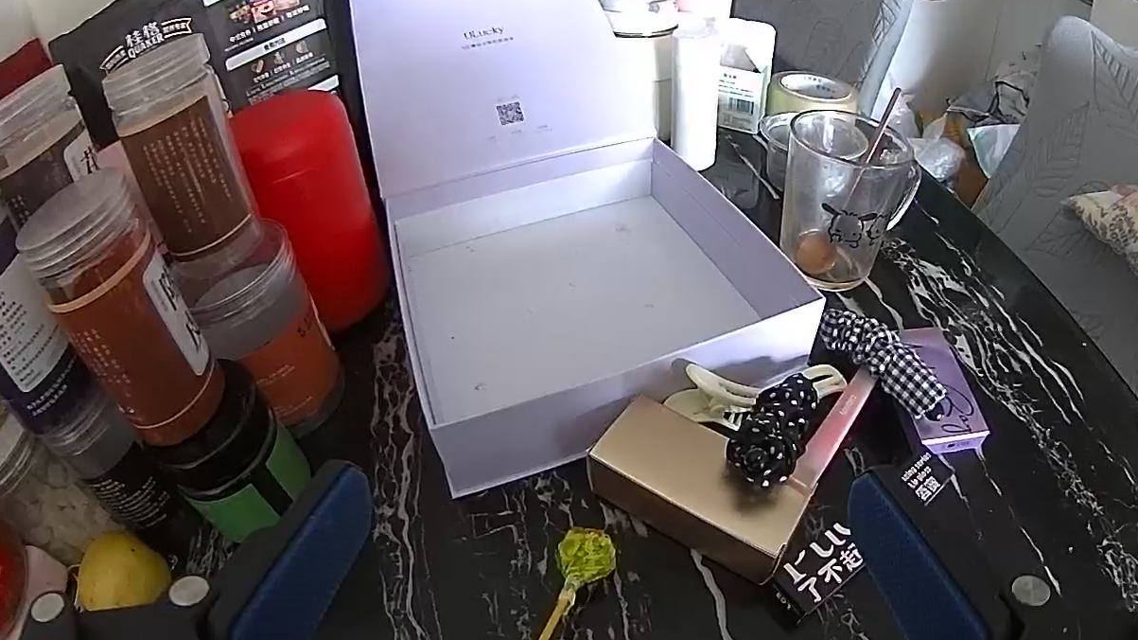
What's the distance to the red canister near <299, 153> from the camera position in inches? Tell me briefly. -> The red canister near <299, 153> sits about 11.8 inches away.
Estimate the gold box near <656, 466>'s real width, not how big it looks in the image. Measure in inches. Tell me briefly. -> 2.1 inches wide.
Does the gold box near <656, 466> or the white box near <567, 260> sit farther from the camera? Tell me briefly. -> The white box is the farther one.
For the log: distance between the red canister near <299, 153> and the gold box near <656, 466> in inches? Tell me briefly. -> That's roughly 10.3 inches.
